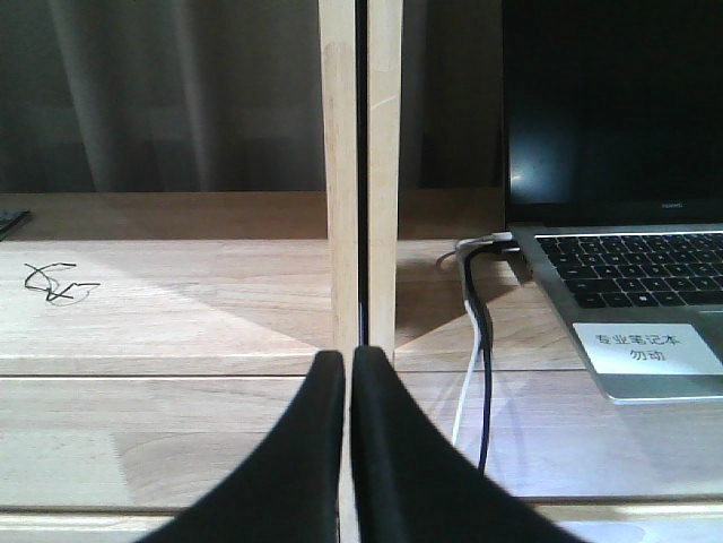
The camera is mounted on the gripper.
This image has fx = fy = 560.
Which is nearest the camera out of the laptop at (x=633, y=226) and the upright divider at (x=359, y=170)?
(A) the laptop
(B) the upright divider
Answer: B
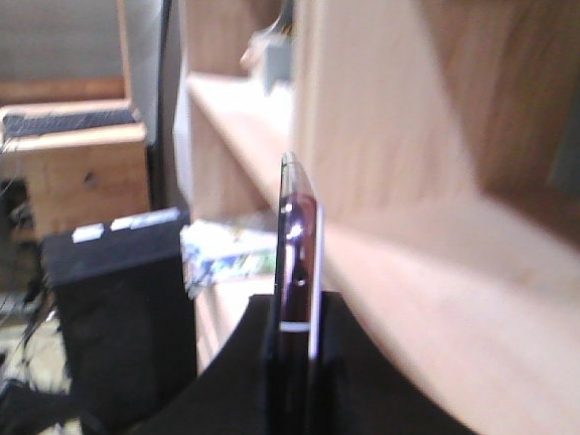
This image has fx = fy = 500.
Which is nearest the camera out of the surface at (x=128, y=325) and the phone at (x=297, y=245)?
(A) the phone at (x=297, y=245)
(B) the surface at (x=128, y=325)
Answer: A
